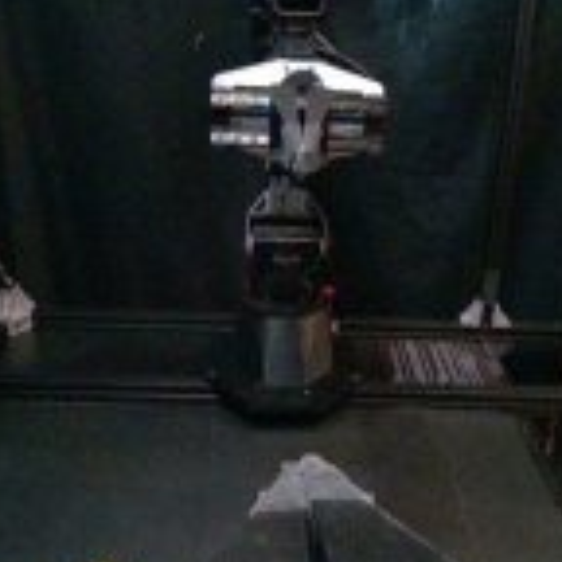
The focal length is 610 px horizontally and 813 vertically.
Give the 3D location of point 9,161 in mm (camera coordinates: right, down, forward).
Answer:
(-450, -146, 1021)

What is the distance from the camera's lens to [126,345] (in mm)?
1003

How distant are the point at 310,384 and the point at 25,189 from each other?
562 millimetres

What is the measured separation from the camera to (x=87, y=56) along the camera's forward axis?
39.31 inches

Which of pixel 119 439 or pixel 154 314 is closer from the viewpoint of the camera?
pixel 119 439

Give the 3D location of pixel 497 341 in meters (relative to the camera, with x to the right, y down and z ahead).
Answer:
(0.356, 0.076, 1.005)

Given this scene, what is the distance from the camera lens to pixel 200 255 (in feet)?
3.505

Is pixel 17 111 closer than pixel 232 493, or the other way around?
pixel 232 493

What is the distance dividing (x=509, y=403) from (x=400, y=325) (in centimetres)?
23.4

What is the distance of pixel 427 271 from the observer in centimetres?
105.7

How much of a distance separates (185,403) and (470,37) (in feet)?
1.981

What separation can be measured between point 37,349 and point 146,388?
0.260 m

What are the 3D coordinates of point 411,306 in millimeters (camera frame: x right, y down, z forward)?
(228, 35, 1071)

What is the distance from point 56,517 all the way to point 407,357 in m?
0.554

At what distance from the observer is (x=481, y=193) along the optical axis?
1028 millimetres

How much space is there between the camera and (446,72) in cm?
98.7

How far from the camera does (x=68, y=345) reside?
101.6 centimetres

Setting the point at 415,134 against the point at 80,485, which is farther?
the point at 415,134

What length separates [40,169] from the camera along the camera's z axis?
40.89 inches

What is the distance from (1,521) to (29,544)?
0.053m

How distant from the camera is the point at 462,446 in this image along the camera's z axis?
77.1 cm
